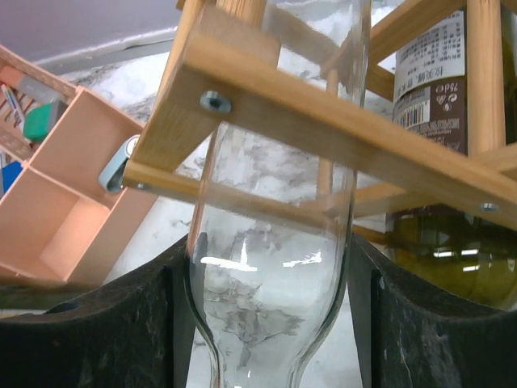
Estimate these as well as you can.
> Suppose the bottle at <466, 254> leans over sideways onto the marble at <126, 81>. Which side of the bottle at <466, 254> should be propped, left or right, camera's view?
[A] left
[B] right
A
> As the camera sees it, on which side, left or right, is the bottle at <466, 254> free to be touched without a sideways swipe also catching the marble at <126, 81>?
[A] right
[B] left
A
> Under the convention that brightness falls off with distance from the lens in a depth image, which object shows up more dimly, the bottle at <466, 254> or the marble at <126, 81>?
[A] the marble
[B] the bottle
A
